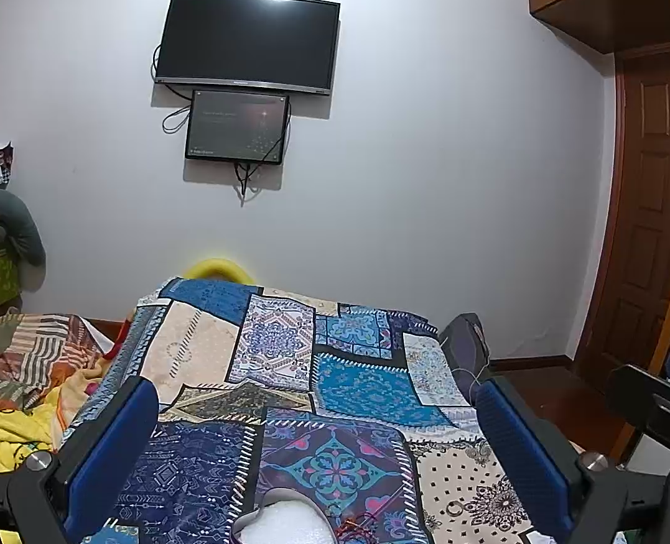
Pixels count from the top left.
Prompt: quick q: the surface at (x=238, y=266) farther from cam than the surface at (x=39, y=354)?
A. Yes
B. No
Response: A.

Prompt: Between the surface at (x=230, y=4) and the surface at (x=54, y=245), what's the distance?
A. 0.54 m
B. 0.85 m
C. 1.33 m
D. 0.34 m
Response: C.

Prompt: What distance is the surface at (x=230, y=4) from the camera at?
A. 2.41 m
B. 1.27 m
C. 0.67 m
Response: B.

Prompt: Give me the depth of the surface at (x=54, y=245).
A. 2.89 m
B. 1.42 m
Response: B.

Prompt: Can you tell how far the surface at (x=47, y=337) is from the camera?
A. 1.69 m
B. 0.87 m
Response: B.

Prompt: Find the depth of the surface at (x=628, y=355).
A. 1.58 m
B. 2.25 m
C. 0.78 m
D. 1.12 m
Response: A.

